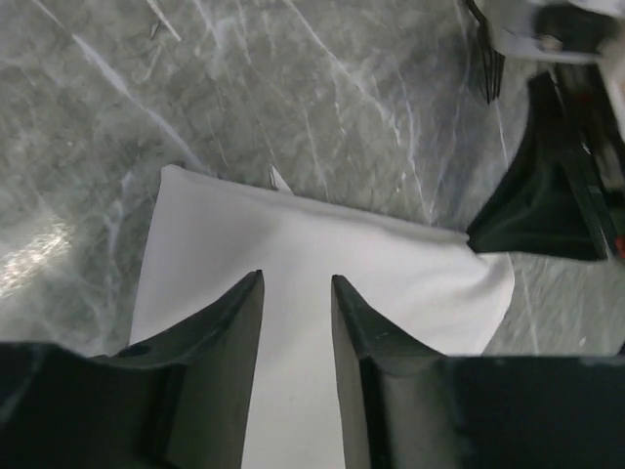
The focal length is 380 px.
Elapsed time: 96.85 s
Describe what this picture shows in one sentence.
A white cloth lies on a grey marbled surface, with two dark gripper fingers in the foreground and another dark gripper at its right corner.

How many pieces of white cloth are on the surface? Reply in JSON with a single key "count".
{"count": 1}

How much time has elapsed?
96.85 seconds

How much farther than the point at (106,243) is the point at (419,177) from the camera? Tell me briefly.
Close to 9.6 cm.

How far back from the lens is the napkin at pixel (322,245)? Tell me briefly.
The napkin at pixel (322,245) sits about 24.5 cm away.

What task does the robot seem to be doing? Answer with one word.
Folding

